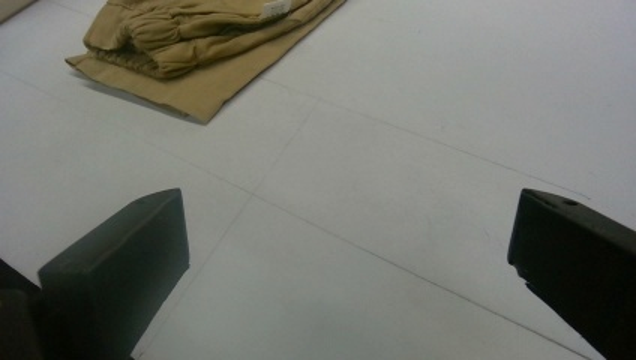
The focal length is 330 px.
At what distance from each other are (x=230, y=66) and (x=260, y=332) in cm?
20.2

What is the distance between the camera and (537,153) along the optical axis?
218mm

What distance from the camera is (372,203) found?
206mm

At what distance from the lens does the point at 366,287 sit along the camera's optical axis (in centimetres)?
18.1

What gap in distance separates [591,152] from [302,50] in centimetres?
22.8

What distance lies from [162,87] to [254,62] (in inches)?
2.97

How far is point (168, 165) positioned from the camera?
229 mm

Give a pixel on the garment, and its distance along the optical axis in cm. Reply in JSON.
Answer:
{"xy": [195, 45], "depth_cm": 25.5}

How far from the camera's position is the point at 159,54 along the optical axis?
0.25 m

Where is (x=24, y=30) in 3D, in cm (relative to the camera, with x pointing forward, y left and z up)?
(31.7, 28.6, 14.5)

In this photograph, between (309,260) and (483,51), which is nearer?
(309,260)

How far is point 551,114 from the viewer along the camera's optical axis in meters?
0.23

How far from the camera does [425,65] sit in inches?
10.45

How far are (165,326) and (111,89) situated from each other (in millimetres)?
203

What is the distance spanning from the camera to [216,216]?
207 millimetres

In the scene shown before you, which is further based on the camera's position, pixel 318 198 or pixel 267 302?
pixel 318 198

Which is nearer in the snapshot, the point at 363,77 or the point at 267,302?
the point at 267,302

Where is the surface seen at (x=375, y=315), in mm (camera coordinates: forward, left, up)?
(173, -31, -72)
